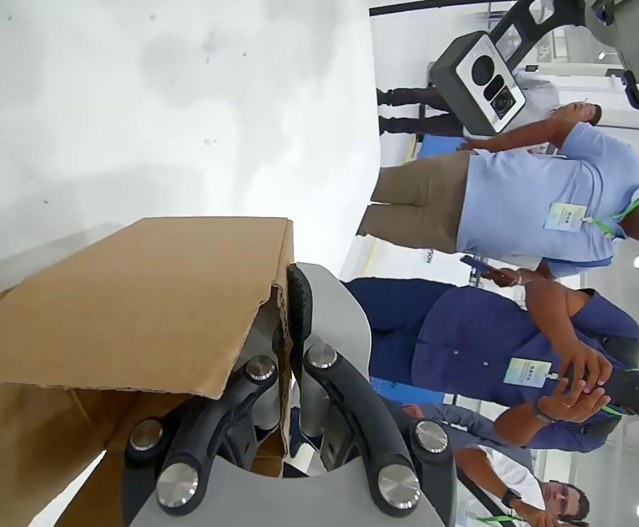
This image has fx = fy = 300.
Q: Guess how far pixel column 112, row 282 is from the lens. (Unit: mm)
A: 91
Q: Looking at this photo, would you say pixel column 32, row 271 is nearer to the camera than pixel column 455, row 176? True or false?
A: True.
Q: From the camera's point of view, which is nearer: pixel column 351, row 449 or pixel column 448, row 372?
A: pixel column 351, row 449
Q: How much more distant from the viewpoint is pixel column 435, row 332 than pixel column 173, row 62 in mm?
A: 846
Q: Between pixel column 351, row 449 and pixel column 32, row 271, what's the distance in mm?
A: 172
